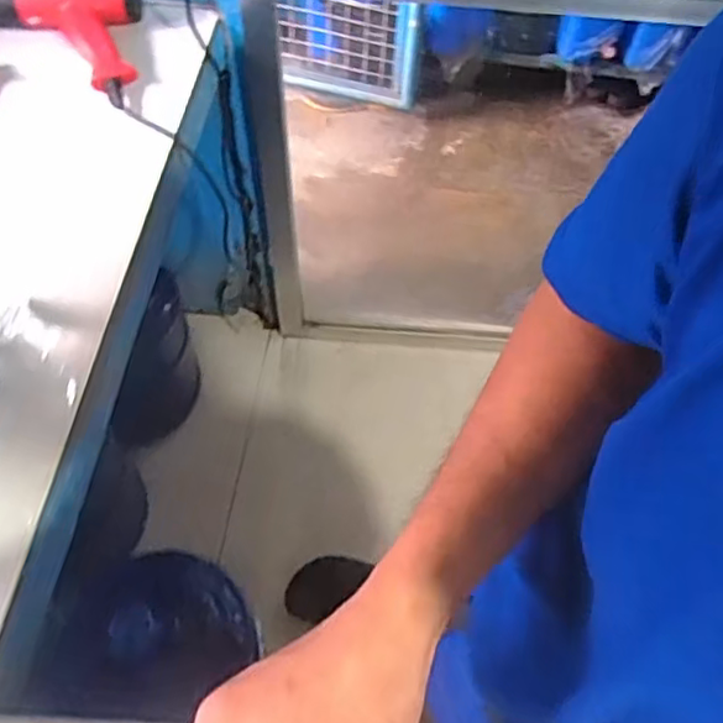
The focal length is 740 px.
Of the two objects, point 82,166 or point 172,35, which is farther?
point 172,35

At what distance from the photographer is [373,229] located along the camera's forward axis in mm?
2041

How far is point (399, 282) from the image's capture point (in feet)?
5.95

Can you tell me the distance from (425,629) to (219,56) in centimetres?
97.6

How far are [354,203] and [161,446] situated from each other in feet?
2.81

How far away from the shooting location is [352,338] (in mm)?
1784

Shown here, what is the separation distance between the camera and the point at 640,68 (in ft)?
7.70

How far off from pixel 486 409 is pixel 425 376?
1.38 m

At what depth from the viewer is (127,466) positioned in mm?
1530

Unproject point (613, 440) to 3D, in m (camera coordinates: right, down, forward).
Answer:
(0.104, 0.031, 0.307)

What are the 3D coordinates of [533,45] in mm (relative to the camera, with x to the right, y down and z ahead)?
(597, -1097, 2397)

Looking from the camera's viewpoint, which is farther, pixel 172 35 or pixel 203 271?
pixel 203 271

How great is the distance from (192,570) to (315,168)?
4.749 feet

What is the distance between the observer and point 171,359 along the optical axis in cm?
162.2

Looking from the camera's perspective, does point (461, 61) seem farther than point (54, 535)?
Yes

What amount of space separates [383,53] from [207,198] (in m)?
1.16

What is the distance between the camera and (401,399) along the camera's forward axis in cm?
176.3

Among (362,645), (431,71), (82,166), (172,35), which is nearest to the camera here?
(362,645)

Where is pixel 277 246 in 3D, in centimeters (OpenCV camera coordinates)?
(-17.6, -24.9, 156.7)

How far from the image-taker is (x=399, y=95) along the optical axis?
2.35 m

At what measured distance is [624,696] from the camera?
1.002 feet

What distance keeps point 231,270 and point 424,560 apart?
4.481ft

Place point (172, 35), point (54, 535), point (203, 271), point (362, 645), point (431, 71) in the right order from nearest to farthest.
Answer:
point (362, 645) → point (54, 535) → point (172, 35) → point (203, 271) → point (431, 71)
